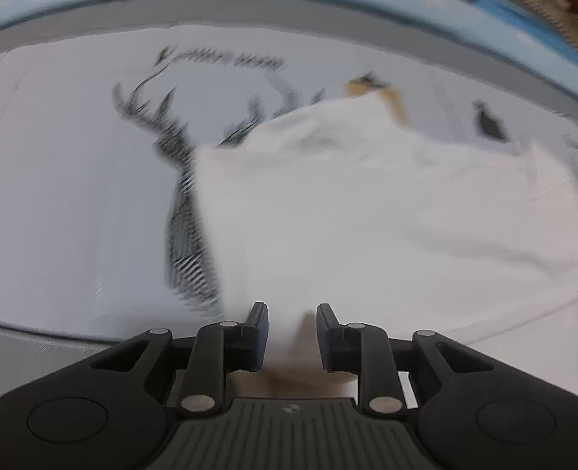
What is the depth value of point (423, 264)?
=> Around 22.8 centimetres.
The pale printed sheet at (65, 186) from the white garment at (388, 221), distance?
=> Around 24.7 centimetres.
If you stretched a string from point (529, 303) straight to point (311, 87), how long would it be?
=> Around 29.1 centimetres.
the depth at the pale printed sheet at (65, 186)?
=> Around 19.6 centimetres.
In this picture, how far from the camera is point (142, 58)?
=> Around 25.4 centimetres.
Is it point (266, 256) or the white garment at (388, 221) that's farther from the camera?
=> The white garment at (388, 221).
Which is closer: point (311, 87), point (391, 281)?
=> Point (391, 281).
